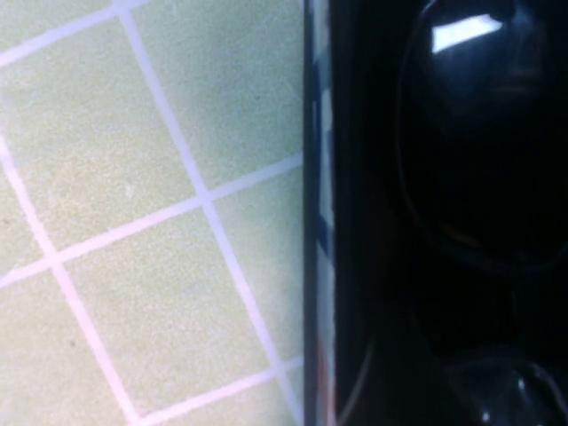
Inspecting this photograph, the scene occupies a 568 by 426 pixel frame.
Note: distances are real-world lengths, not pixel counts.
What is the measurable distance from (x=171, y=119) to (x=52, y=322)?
0.060 m

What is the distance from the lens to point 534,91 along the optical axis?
0.113m

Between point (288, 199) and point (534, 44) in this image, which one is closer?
point (534, 44)

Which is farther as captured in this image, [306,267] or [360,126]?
[306,267]

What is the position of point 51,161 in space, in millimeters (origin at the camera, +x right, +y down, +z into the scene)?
(-56, -15, 131)

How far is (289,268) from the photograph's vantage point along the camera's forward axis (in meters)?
0.136

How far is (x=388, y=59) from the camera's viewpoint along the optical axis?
11.3 cm

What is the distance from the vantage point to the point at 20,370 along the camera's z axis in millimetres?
139

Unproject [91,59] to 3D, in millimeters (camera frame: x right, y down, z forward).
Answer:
(-45, -39, 128)

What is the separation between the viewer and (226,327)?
0.138m

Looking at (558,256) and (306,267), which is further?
(306,267)

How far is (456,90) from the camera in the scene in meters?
0.113

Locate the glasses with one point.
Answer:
(479, 133)

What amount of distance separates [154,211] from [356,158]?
0.052m

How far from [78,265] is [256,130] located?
0.183ft

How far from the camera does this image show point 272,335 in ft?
0.455

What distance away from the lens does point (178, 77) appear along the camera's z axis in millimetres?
129
